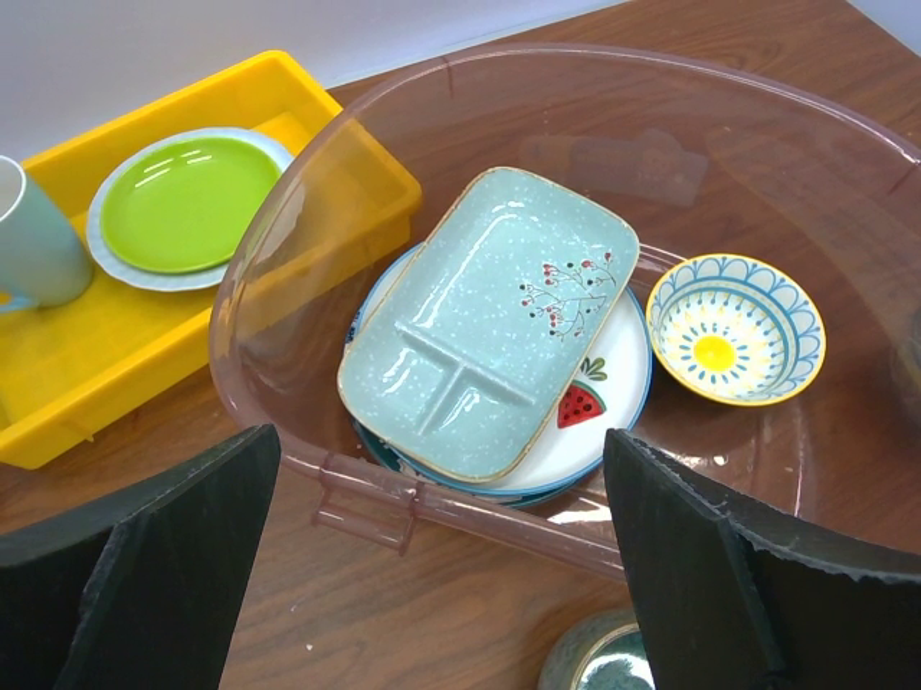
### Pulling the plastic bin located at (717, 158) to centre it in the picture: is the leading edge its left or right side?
left

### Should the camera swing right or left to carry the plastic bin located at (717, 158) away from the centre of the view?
left

